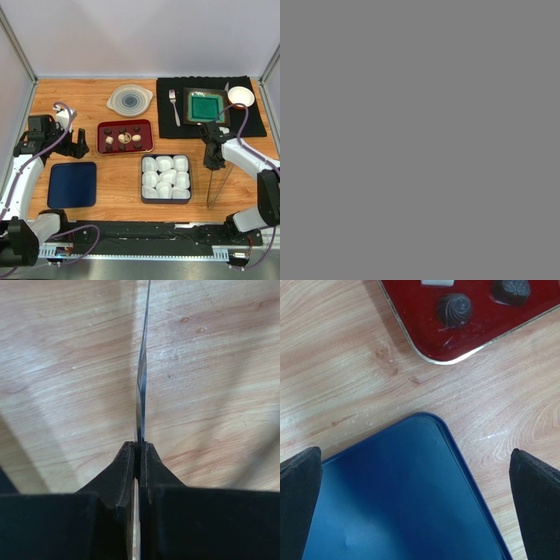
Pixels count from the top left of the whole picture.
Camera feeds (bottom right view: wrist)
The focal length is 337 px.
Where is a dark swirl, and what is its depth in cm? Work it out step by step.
Pixel: (455, 308)
Edge pixels: (436, 310), (472, 310)
Size in the image = 472 - 436 = 36 px
Physical size ~ 3.0 cm
Depth = focal length * physical size / size in the image = 337 * 3.0 / 36 = 28.1 cm
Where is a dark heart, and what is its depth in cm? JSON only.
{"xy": [510, 285], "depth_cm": 27.7}
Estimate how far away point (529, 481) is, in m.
0.123
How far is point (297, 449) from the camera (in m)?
0.273
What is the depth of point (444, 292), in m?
0.283
